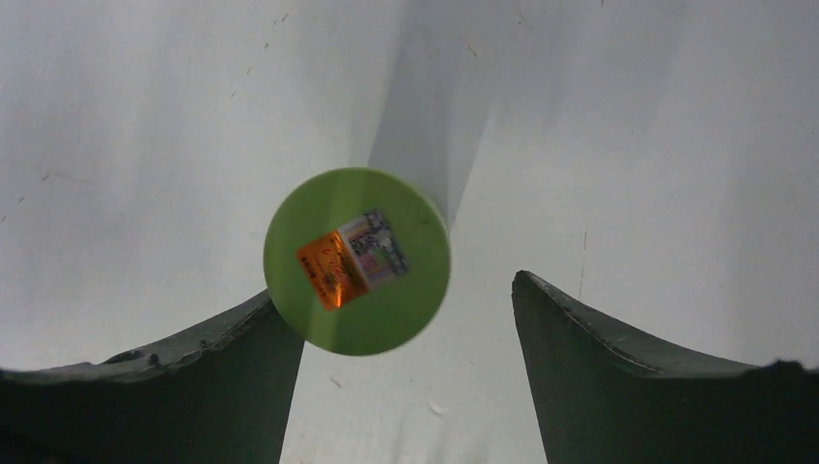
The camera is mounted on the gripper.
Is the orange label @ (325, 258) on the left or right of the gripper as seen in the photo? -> Pretty sure it's left.
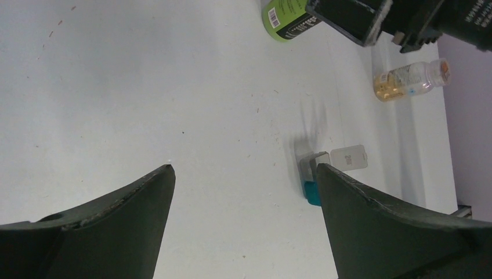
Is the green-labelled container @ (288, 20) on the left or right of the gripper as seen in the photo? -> Pretty sure it's right.
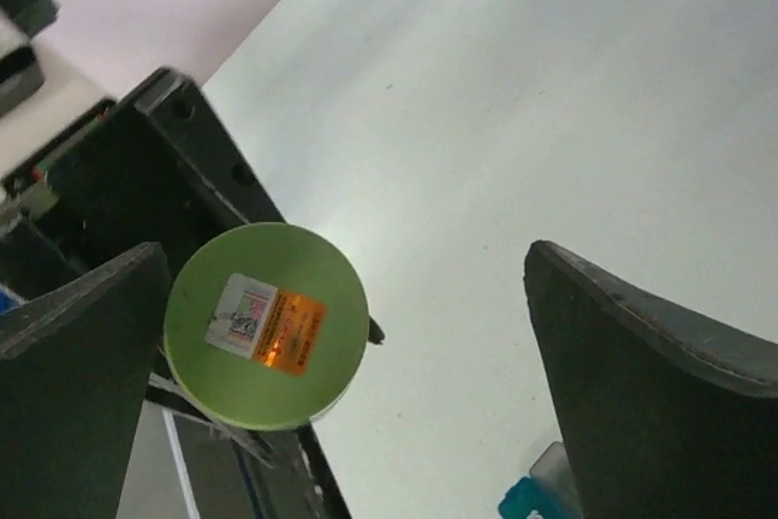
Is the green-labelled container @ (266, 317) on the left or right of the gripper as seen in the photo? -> Pretty sure it's left.
